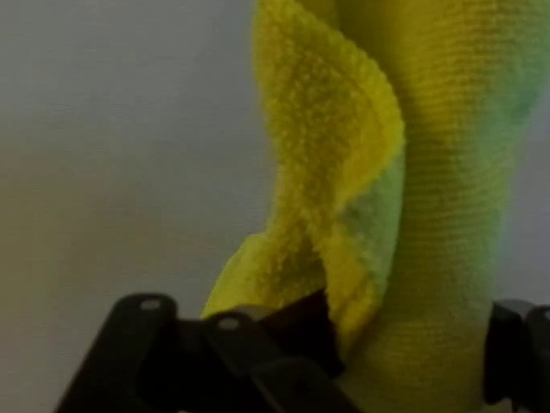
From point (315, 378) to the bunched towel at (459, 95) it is 6.6 centimeters.
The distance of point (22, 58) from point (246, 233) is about 16.4 centimeters.
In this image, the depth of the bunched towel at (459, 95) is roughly 12.3 centimeters.
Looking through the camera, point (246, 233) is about 37.4 centimeters away.
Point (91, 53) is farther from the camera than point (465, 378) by 18.5 centimeters.
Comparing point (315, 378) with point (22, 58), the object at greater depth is point (22, 58).
